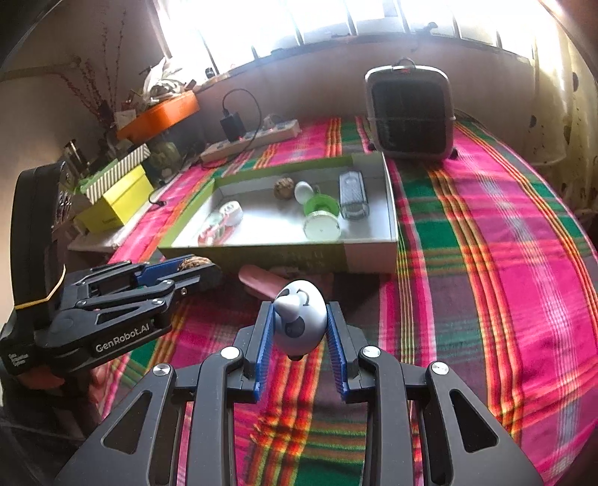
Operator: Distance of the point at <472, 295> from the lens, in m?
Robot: Approximately 0.132 metres.
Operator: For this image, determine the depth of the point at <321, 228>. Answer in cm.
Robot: It's about 19.6 centimetres away.
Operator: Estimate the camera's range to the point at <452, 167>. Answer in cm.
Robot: Roughly 24.3 centimetres from the viewpoint.
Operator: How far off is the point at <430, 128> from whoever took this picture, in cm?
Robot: Approximately 22.2 centimetres.
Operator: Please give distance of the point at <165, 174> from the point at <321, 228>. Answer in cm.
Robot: About 60.9 centimetres, straight-line.
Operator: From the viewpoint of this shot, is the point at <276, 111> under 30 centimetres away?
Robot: Nope.
